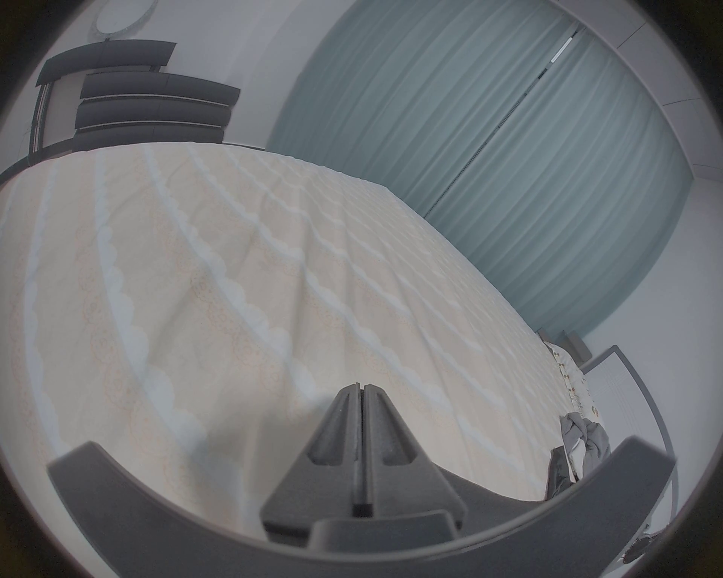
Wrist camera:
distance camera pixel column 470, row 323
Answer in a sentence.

Relative to the camera, pixel column 470, row 323 sits at a depth of 35.9 cm.

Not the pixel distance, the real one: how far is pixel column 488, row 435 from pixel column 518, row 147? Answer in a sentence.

The straight-line distance between pixel column 488, row 435 and pixel column 518, row 147 is 150.4 cm.

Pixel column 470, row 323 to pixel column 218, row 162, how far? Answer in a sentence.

The distance from pixel column 470, row 323 to pixel column 218, row 162 is 55.6 cm.

